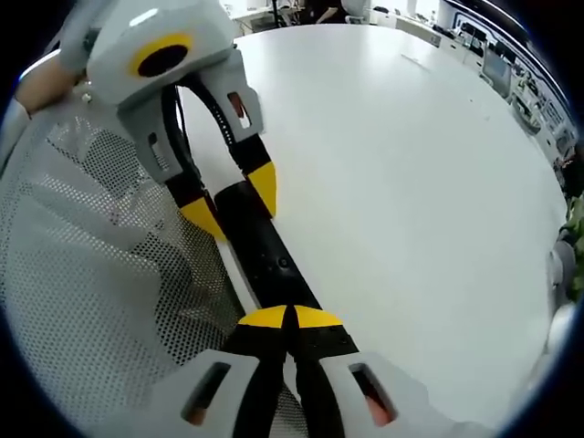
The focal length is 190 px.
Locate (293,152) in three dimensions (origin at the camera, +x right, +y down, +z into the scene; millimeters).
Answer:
(4, -69, 194)

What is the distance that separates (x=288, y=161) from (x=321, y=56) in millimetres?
329

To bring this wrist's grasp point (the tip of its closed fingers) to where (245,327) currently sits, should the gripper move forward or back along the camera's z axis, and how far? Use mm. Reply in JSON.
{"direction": "back", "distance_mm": 51}

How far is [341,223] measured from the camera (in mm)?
159

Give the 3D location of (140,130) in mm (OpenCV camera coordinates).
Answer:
(-89, -53, 81)

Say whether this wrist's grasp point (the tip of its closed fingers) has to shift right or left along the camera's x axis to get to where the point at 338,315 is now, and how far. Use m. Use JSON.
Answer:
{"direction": "right", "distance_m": 0.026}

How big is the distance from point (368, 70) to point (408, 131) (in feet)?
0.622

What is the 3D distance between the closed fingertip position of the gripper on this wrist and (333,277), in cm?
2.9

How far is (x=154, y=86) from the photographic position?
0.063 m

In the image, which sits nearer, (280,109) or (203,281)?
(203,281)

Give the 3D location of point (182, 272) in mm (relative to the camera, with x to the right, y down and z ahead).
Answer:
(-99, 50, 156)

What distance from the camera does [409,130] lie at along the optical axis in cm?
19.6

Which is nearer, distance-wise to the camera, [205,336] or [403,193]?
[205,336]

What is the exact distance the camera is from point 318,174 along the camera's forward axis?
180 mm

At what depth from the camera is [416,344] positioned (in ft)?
0.359

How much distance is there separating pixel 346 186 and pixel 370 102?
0.159m

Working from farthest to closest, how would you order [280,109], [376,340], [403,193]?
[280,109]
[403,193]
[376,340]

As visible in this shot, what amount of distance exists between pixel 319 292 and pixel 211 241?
106mm

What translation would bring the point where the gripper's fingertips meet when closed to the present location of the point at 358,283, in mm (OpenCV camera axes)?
(43, -4, 11)

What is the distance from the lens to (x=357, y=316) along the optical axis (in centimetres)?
12.8

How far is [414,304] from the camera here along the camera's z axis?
0.407 feet

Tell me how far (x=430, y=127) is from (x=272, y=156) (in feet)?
0.751

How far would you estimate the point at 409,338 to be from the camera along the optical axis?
0.113 meters

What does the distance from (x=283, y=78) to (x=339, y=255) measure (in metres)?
0.297

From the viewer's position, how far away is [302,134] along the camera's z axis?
0.204m

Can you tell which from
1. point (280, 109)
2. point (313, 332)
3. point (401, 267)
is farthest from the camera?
point (280, 109)
